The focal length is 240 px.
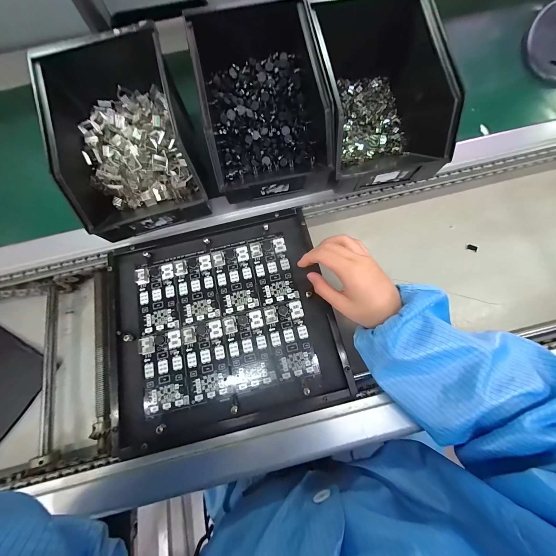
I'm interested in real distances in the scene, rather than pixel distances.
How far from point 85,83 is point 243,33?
28.2cm

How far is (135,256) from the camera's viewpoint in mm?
352

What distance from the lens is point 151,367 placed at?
0.312 meters

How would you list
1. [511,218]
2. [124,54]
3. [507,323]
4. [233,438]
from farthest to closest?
[511,218] → [507,323] → [124,54] → [233,438]

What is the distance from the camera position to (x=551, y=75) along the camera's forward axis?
1.380ft

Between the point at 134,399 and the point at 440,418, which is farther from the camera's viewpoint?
the point at 134,399

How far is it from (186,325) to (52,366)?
0.280 meters

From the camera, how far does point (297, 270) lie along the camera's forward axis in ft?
1.121

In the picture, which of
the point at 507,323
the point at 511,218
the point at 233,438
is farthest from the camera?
the point at 511,218

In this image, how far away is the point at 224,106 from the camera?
0.337 m

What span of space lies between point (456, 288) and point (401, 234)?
0.462 ft

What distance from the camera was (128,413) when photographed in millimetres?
292

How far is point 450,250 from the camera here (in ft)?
1.503

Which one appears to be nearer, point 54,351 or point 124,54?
point 124,54

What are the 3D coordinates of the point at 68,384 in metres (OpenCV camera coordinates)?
(-0.363, 0.185, 0.410)

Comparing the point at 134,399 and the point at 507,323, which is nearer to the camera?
the point at 134,399

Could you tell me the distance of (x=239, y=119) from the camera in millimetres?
347

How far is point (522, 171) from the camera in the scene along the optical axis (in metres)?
0.509

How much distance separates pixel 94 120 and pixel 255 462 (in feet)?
1.644

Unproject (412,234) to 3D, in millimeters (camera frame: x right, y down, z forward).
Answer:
(272, -88, 476)

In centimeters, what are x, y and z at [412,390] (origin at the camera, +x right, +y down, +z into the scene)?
(13.9, 11.5, 24.4)

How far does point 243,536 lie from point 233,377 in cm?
15.0

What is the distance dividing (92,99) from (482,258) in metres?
0.717
